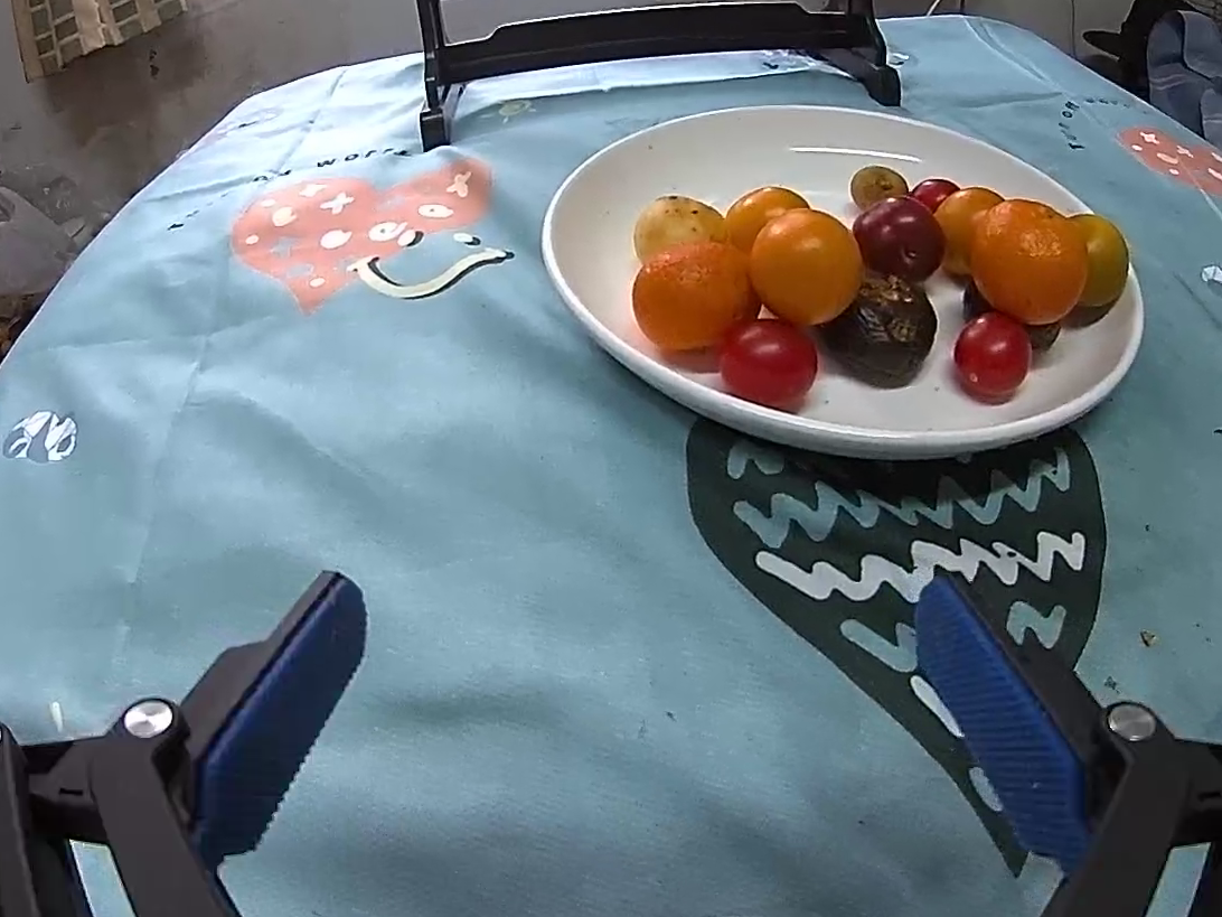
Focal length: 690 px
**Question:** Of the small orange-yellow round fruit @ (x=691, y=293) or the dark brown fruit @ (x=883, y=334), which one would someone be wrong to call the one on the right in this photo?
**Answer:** the small orange-yellow round fruit

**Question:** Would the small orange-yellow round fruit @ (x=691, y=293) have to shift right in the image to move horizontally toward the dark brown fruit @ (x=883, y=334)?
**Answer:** yes

